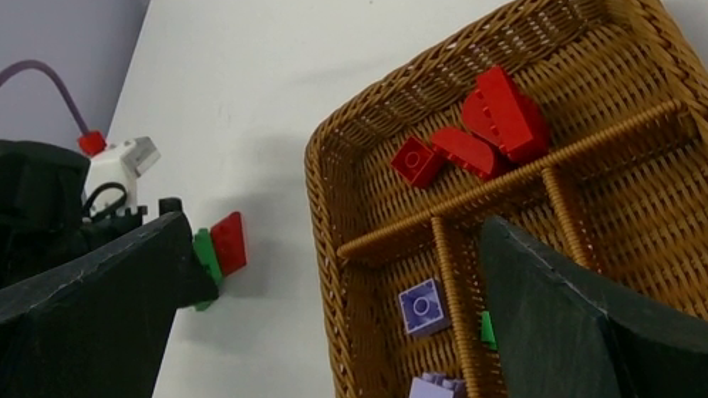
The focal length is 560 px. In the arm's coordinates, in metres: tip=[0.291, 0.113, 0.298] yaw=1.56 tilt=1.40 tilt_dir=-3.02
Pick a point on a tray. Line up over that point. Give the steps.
Tray: at (651, 164)
Where the gripper would land: (623, 351)
Gap right in the image ≈ 0.044 m
Gap up in the image ≈ 0.112 m
Image right, in the arm's axes = (cos(yaw), sin(yaw)) = (cos(1.56), sin(1.56)) = (0.011, 1.000)
Image up, in the arm's axes = (-sin(yaw), cos(yaw)) = (-1.000, 0.011)
Move = gap right × image right + gap up × image up = 0.044 × (0.011, 1.000) + 0.112 × (-1.000, 0.011) = (-0.112, 0.045) m
New position = tip + move = (0.291, 0.113) + (-0.112, 0.045) = (0.179, 0.158) m
Length of the move = √((-0.112)² + 0.045²) = 0.121 m
Already lined up (within 0.02 m)? 0.121 ≥ 0.02, so no
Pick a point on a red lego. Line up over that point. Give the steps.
Red lego: at (415, 161)
Where the gripper would land: (623, 351)
Gap right in the image ≈ -0.120 m
Gap up in the image ≈ 0.155 m
Image right, in the arm's axes = (cos(yaw), sin(yaw)) = (cos(1.56), sin(1.56)) = (0.011, 1.000)
Image up, in the arm's axes = (-sin(yaw), cos(yaw)) = (-1.000, 0.011)
Move = gap right × image right + gap up × image up = -0.120 × (0.011, 1.000) + 0.155 × (-1.000, 0.011) = (-0.156, -0.118) m
New position = tip + move = (0.291, 0.113) + (-0.156, -0.118) = (0.135, -0.005) m
Length of the move = √((-0.156)² + (-0.118)²) = 0.196 m
Already lined up (within 0.02 m)? 0.196 ≥ 0.02, so no
